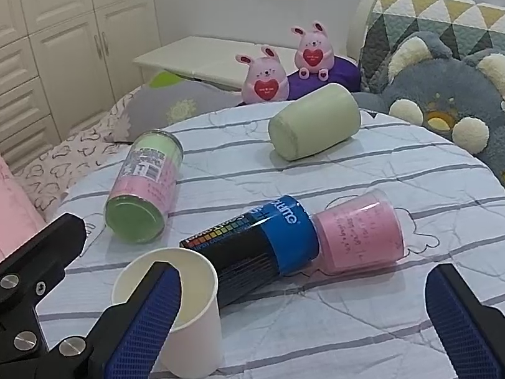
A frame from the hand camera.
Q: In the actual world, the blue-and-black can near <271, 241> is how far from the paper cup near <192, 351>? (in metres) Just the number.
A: 0.110
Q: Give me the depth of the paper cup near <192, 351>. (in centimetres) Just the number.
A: 22.1
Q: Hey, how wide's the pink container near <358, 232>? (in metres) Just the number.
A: 0.068
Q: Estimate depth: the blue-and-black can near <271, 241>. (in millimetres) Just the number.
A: 301
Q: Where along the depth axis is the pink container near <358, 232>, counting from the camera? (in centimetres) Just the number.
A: 30.8
